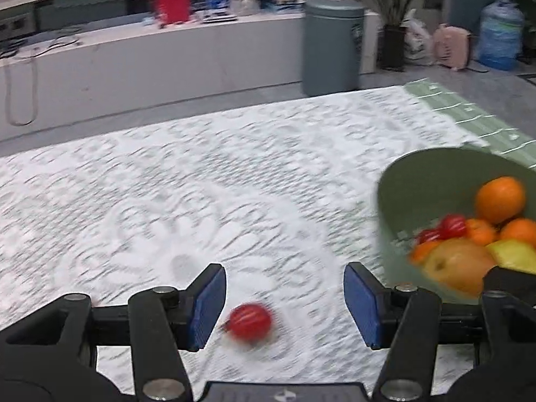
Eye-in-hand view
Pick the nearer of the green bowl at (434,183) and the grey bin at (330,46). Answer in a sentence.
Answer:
From the camera's viewpoint, the closer of the green bowl at (434,183) and the grey bin at (330,46) is the green bowl.
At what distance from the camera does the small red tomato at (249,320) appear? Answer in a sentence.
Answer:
Along the camera's viewing axis, the small red tomato at (249,320) is 27.2 cm out.
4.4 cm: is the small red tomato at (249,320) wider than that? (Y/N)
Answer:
N
